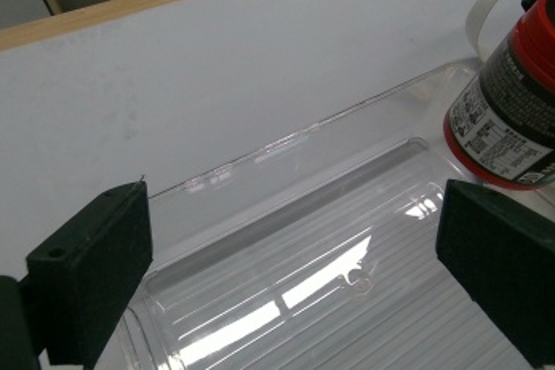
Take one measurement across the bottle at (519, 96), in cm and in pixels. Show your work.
True span ≈ 8.1 cm
Edge pixels: (519, 16), (519, 188)
Span in the image = 188 − 16 = 172 px
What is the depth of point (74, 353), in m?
0.068
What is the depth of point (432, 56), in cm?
36.1
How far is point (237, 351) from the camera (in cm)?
20.4
